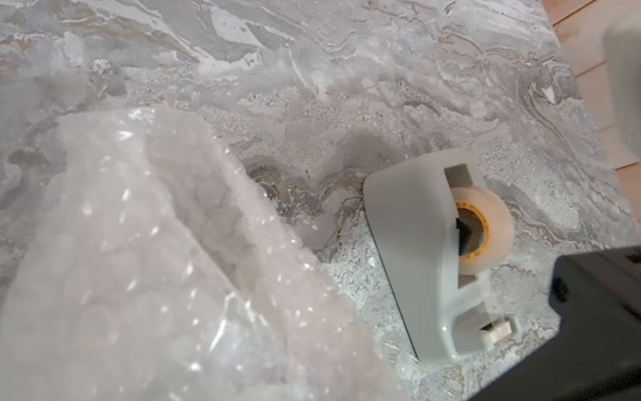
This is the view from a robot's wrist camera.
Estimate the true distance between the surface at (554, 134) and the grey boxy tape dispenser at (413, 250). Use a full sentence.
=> The grey boxy tape dispenser at (413, 250) lies at a distance from the surface at (554, 134) of about 0.268 m.
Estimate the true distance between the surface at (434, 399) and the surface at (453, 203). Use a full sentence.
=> The surface at (453, 203) lies at a distance from the surface at (434, 399) of about 0.115 m.
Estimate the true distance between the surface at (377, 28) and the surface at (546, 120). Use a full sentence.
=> The surface at (546, 120) lies at a distance from the surface at (377, 28) of about 0.208 m.
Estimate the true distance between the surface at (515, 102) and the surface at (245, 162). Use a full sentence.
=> The surface at (245, 162) lies at a distance from the surface at (515, 102) of about 0.293 m.
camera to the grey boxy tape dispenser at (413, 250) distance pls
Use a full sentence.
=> The grey boxy tape dispenser at (413, 250) is at a depth of 0.261 m.
